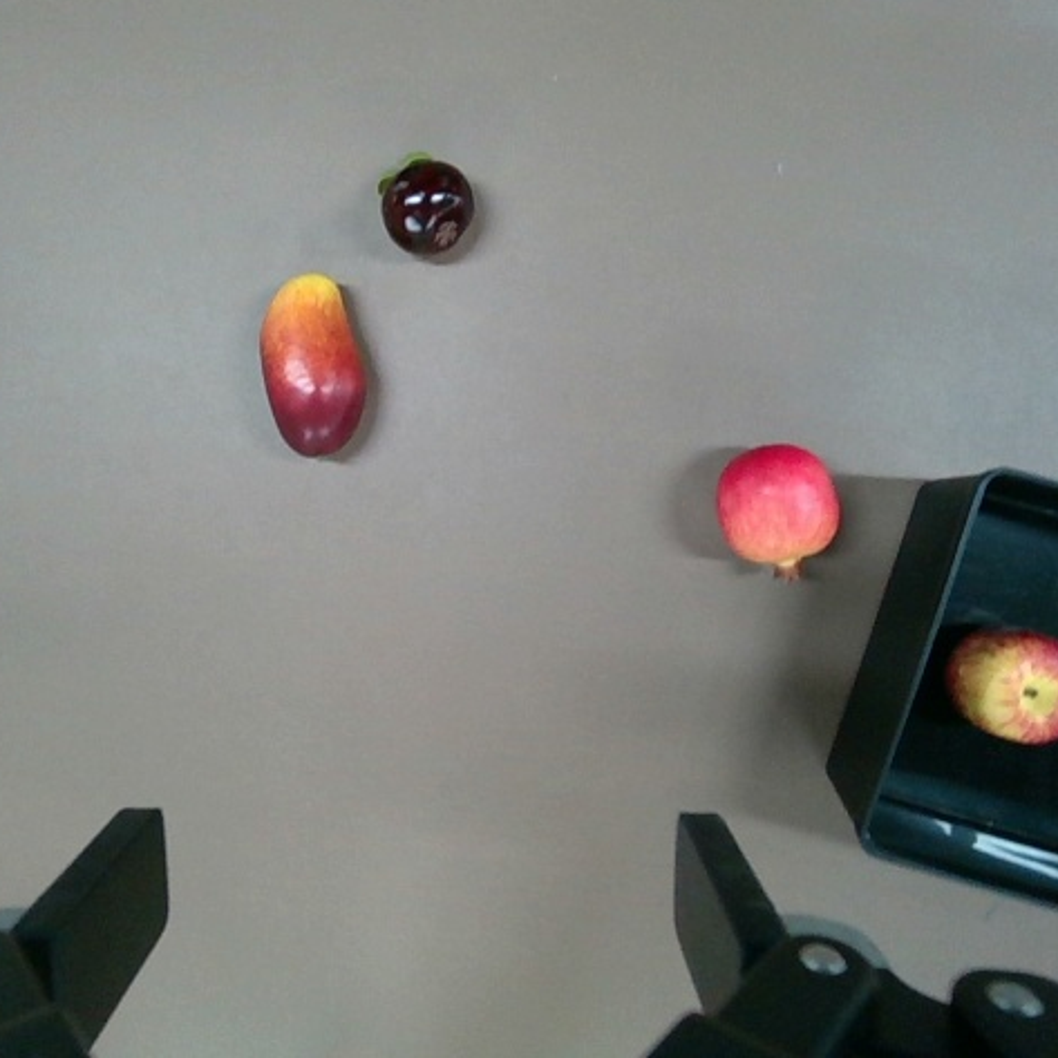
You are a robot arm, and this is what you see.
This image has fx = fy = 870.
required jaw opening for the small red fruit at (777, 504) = 78 millimeters
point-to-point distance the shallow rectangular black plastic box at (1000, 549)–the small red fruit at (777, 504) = 184 millimeters
